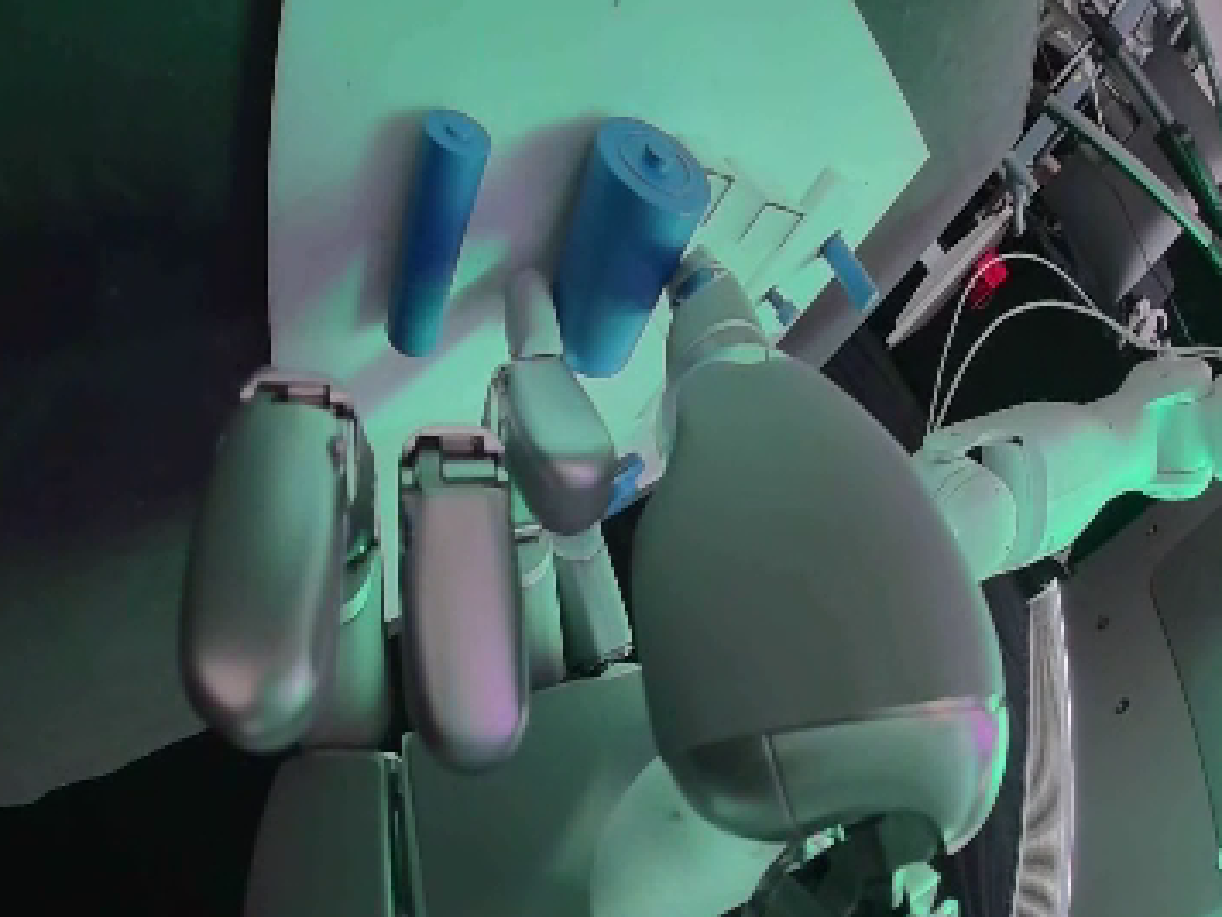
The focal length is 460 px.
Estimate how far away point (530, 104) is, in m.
0.098
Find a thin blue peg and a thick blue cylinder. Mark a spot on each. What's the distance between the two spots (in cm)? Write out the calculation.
Thin blue peg: at (430, 231), depth ≈ 8.7 cm
Thick blue cylinder: at (623, 245), depth ≈ 11.2 cm
Offset in the image plane ≈ 3.9 cm
Depth offset = 11.2 - 8.7 = 2.5 cm
Total distance = √(offset in the image plane² + depth offset²) = √(3.9² + 2.5²) = 4.6 cm
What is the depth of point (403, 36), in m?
0.069
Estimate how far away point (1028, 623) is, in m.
2.096
